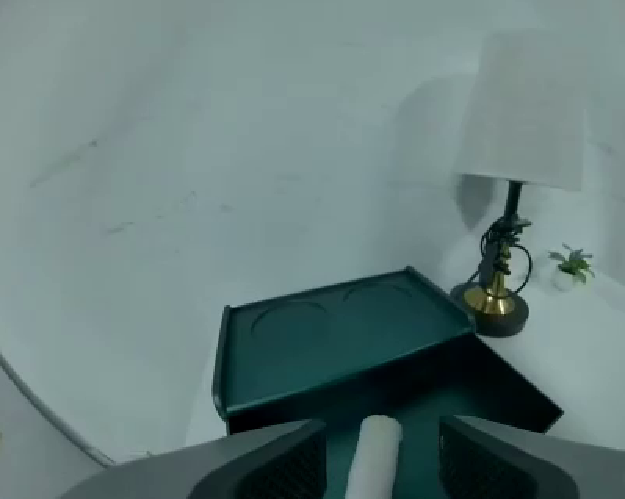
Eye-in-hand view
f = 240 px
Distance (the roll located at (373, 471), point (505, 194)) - 43.3 centimeters
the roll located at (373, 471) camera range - 12.0 centimeters
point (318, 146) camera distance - 30.4 centimeters
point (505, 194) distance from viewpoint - 31.4 centimeters
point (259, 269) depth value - 35.3 centimeters
